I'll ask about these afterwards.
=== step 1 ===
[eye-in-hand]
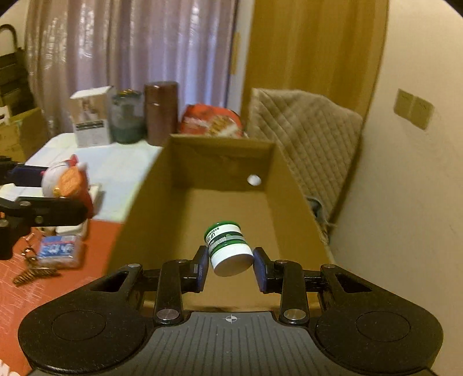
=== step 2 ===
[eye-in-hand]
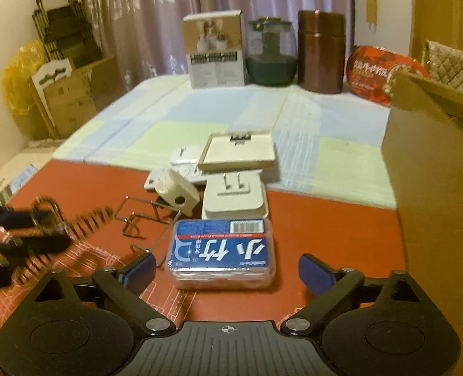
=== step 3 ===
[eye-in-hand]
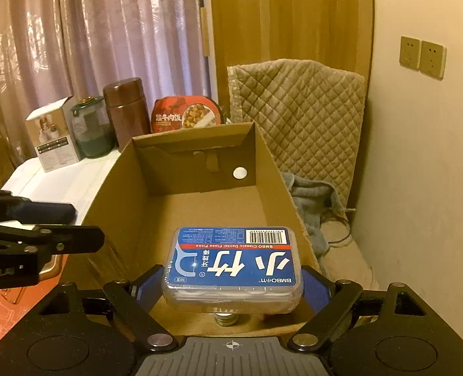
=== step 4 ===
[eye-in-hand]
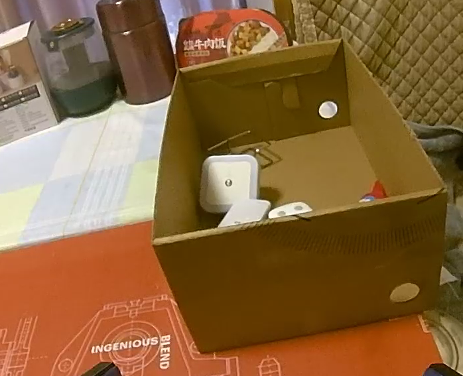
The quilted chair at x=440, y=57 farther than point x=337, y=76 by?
about 25 cm
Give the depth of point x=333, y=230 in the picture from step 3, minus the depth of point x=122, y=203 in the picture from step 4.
14 cm
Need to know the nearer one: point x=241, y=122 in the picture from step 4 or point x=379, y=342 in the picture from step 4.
point x=379, y=342 in the picture from step 4
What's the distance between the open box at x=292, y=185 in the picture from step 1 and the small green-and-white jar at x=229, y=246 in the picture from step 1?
about 21 cm
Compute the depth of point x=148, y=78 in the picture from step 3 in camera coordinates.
about 134 cm
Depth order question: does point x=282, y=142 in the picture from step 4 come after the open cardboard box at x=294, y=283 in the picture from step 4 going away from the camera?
yes
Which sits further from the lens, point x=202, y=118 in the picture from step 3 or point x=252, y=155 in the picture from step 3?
point x=202, y=118 in the picture from step 3
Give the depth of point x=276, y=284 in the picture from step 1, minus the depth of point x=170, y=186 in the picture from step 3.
-36 cm
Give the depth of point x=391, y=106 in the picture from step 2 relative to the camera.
about 25 cm
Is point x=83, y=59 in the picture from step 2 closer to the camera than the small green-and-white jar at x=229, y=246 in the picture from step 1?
no
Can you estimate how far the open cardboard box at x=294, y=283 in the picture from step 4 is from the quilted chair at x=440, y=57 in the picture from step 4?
about 70 cm
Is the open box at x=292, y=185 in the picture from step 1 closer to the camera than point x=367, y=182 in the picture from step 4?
yes
